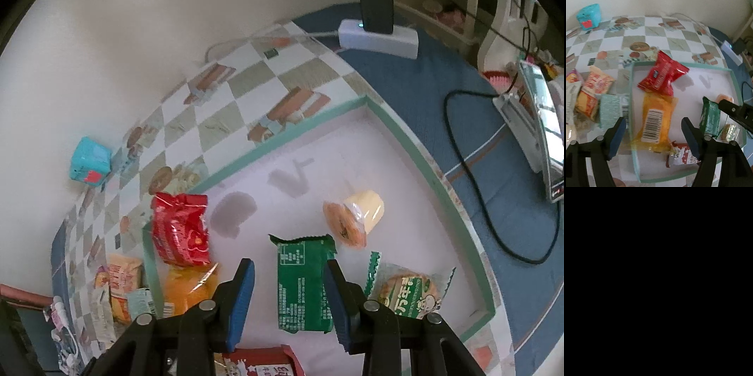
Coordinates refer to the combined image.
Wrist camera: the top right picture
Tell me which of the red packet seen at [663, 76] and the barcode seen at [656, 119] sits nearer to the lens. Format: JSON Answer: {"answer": "barcode"}
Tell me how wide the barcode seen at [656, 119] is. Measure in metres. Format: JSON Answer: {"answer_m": 0.025}
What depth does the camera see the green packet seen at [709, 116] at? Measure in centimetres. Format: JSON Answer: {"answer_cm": 17.0}
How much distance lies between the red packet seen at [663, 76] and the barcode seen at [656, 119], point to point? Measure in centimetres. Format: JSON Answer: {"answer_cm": 7.5}
